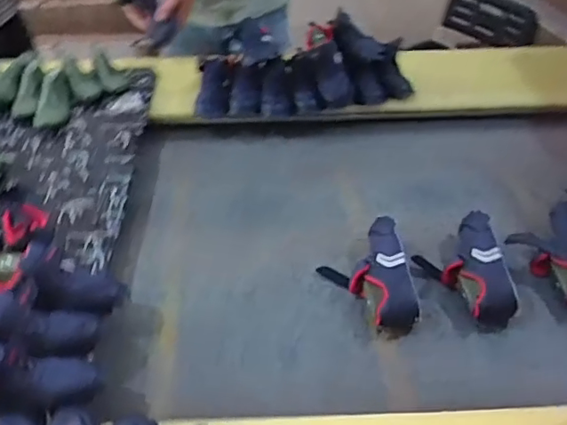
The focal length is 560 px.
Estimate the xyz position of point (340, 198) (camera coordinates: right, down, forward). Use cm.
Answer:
(11.6, -2.8, 114.6)

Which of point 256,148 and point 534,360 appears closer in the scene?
point 534,360

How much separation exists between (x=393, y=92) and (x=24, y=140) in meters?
0.88

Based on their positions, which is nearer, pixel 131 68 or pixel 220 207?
pixel 220 207

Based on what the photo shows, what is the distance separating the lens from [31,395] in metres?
0.73

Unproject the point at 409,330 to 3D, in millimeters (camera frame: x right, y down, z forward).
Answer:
(201, 189, 904)

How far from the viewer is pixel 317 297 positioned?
3.179ft

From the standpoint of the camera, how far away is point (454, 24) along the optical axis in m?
2.04

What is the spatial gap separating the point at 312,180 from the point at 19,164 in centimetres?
65.0

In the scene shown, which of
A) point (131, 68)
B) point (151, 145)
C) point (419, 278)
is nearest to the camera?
point (419, 278)

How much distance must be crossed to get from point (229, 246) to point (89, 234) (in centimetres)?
25.8

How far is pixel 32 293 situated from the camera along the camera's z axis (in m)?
0.76

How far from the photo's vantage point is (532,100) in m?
1.59

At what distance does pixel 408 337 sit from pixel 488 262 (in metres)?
0.18

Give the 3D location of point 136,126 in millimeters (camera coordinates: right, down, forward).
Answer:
(-335, -195, 1286)

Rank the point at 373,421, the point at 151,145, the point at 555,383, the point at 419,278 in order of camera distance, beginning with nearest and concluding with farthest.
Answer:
the point at 373,421, the point at 555,383, the point at 419,278, the point at 151,145

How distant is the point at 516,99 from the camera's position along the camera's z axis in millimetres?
1590

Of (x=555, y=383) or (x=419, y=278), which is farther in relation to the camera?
(x=419, y=278)

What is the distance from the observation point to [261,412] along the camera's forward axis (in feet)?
2.71

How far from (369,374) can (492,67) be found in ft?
3.37

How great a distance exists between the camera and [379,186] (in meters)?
1.17

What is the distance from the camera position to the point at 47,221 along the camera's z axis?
0.98 metres

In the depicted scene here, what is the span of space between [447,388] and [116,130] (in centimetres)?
86.1
